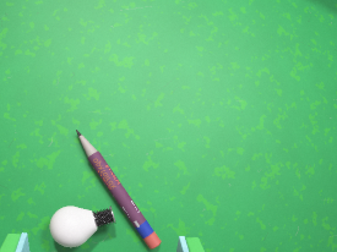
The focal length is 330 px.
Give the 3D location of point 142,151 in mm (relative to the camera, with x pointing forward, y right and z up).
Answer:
(308, -24, -23)

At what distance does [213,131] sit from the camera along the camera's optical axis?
0.326 metres

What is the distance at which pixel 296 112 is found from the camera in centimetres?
35.1

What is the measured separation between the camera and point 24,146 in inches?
11.23

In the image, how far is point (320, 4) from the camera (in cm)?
39.7

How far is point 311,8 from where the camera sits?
0.391m

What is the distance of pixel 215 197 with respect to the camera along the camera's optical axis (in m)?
0.313

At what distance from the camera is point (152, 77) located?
0.325m

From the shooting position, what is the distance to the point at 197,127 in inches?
12.73

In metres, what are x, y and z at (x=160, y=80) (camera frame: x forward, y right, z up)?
(0.326, -0.008, 0.045)

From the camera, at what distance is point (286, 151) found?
1.112 feet
